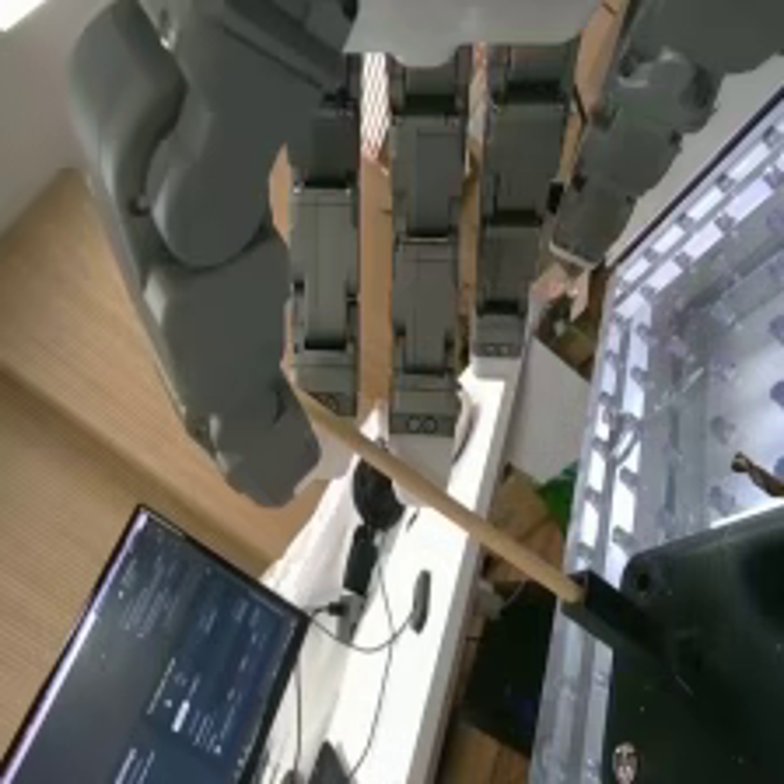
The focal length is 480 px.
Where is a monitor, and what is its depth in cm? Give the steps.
Pixel: (176, 666)
Edges: (66, 641), (261, 744)
Span in pixels = √((261 − 66)² + (744 − 641)²) = 221 px
True span ≈ 32.1 cm
Distance = focal length × true span ÷ span in pixels = 480 × 32.1 ÷ 221 = 69.7 cm
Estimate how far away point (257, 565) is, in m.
2.373
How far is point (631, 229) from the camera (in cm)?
34.0
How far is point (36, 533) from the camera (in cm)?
221.8
